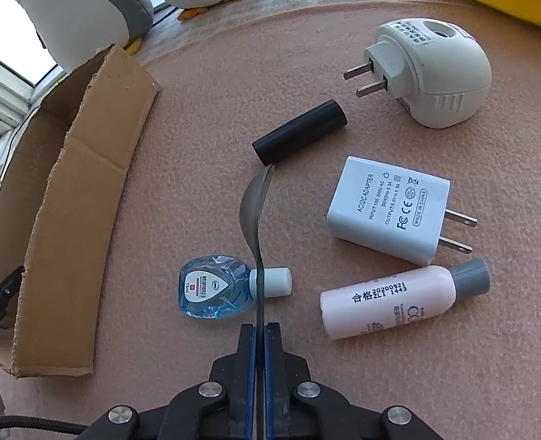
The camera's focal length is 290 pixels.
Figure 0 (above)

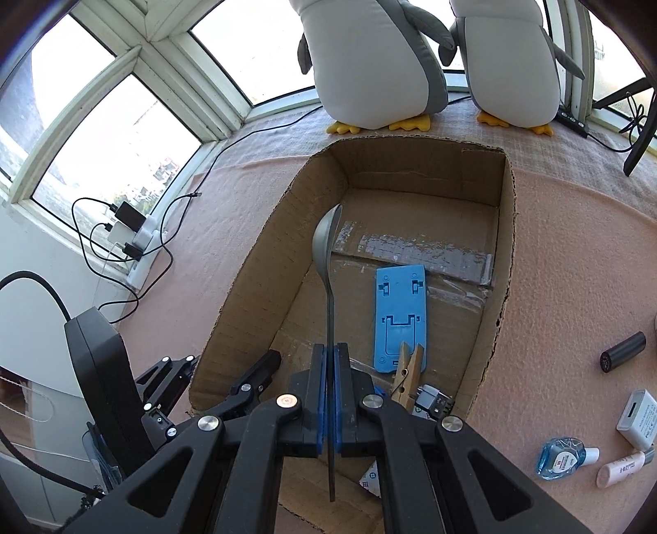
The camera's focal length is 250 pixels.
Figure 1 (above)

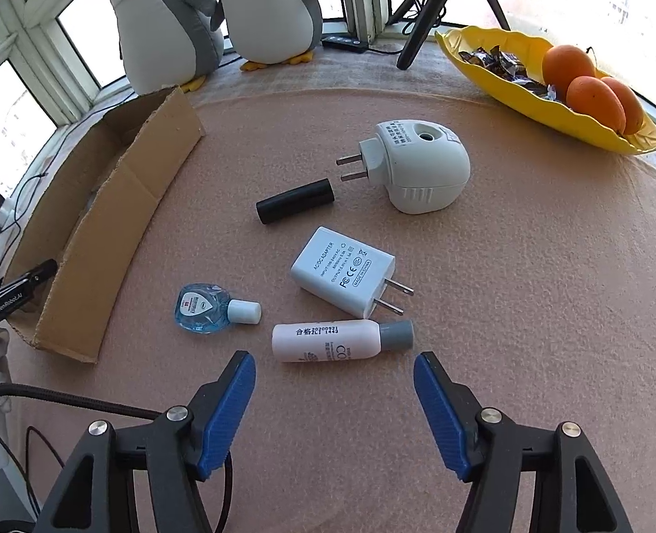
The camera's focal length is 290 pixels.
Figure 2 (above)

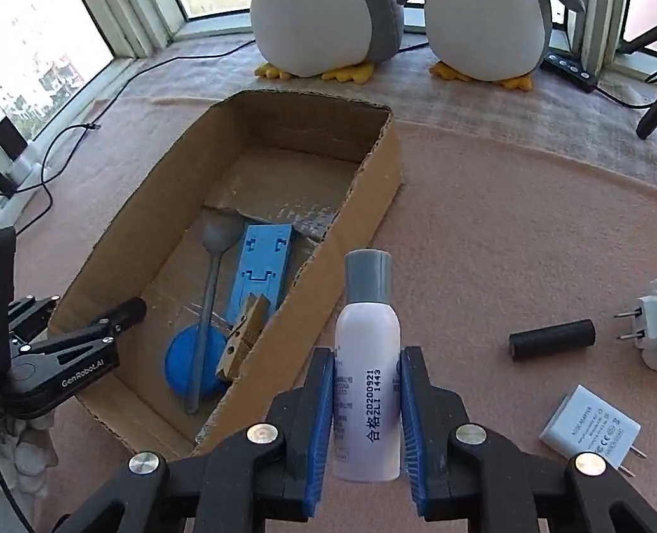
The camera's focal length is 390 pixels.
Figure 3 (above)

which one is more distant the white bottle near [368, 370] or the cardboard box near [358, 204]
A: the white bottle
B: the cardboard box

B

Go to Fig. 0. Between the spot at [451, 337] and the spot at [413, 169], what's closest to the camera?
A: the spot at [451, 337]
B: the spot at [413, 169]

A

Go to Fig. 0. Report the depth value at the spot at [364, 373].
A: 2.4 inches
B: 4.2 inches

B

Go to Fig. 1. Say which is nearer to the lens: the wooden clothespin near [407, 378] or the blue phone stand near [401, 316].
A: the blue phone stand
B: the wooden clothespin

B

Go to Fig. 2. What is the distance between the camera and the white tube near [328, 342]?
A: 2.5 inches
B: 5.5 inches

B

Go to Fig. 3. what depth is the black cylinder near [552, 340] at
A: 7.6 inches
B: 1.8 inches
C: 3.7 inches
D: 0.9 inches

A

